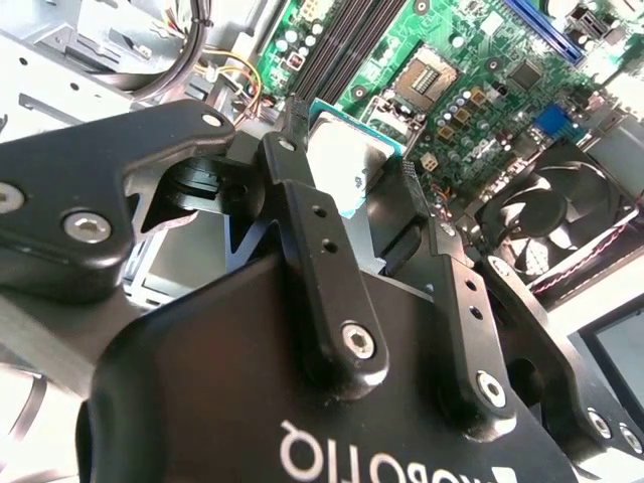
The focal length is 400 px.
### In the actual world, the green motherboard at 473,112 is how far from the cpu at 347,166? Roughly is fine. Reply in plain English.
Straight line: 23 centimetres.

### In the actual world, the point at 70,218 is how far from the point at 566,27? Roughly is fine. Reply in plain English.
Straight line: 35 centimetres.

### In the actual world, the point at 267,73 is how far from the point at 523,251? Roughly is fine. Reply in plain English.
Straight line: 24 centimetres.

